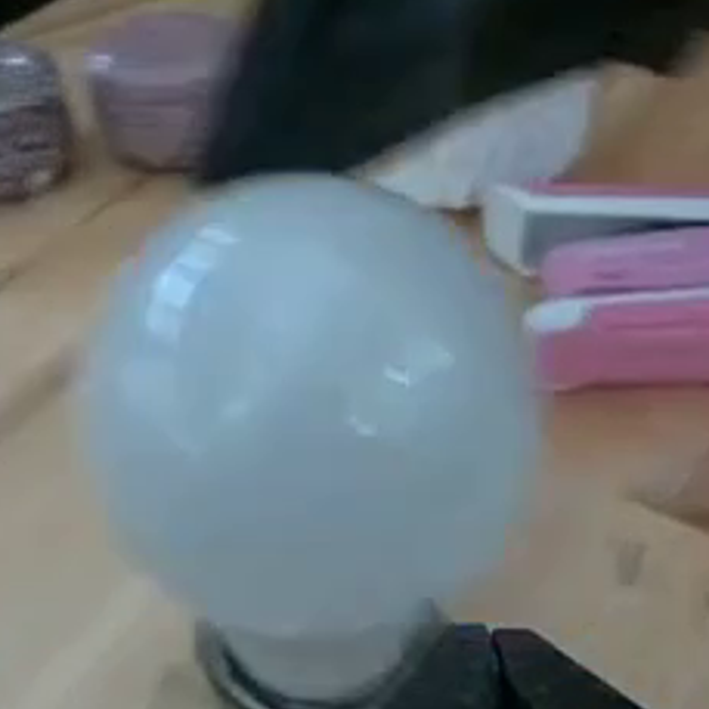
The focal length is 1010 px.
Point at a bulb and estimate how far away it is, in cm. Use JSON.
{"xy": [311, 441], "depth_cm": 11.5}
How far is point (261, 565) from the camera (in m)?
0.121
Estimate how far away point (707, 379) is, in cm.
30.9
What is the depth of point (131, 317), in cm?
12.3
